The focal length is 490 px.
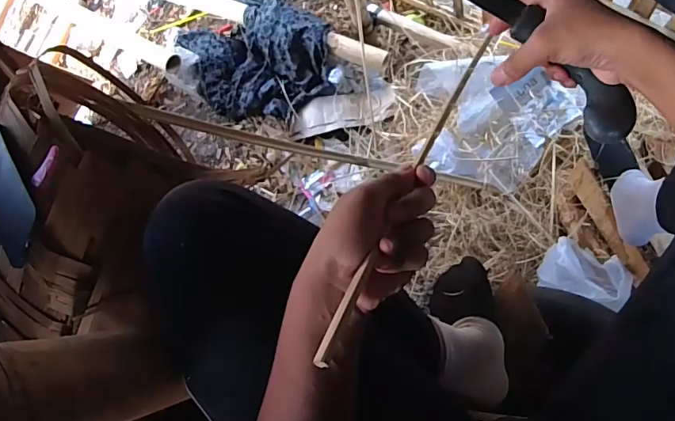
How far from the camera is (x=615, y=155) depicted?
2.449 feet

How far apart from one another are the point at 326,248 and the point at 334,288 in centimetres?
2.9

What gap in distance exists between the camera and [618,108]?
0.34 m

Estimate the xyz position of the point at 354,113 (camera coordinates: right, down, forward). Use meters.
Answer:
(0.045, -0.264, 1.314)

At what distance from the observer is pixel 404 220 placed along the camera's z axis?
14.25 inches

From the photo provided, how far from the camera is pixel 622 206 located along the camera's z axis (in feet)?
2.37

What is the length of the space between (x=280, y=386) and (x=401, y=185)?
0.19m

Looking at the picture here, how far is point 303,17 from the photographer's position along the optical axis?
1.27 metres

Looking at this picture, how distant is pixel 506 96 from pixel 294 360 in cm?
91.0

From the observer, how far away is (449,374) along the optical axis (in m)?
0.56

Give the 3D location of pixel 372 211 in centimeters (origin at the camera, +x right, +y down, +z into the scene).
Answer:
(2.5, 0.1, 35.3)

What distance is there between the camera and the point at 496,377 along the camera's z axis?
2.052 ft

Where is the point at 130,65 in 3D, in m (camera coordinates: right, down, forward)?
(-0.755, -0.476, 1.561)

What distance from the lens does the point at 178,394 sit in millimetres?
435

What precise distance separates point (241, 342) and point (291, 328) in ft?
0.41

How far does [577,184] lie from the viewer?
2.836ft
